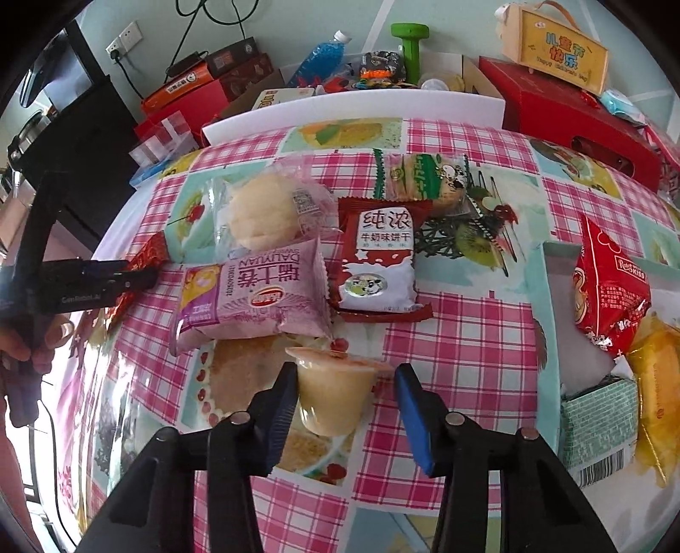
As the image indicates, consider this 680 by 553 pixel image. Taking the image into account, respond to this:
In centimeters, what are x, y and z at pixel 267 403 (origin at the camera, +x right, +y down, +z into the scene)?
(-2.8, 3.7, 8.6)

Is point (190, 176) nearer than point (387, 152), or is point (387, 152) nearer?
point (387, 152)

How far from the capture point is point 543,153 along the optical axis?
0.172m

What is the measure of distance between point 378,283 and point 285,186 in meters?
0.092

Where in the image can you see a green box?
[599, 421]

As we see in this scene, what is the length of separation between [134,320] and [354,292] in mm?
216

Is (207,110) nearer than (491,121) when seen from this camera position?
No

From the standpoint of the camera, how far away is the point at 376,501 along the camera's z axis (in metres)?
0.104

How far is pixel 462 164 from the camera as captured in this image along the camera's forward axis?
169 mm

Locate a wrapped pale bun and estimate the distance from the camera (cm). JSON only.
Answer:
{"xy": [263, 212], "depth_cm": 16.0}

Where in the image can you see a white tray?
[595, 366]

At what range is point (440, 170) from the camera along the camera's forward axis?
160 millimetres

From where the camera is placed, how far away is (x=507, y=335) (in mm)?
130

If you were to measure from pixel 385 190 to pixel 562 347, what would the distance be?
0.506 ft

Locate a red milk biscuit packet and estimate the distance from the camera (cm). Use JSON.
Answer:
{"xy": [378, 260], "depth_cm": 13.7}

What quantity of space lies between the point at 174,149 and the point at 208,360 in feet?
1.494

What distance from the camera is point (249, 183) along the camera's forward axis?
0.163 meters

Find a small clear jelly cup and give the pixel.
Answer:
(334, 394)

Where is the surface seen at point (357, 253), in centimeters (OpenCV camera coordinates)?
(0.7, -2.5, 14.2)

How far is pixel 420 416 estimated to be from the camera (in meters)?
0.080

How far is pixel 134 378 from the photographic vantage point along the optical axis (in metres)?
0.163

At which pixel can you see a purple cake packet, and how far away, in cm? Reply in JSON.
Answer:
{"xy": [255, 298], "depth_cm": 13.1}

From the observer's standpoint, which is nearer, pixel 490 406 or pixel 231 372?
pixel 490 406
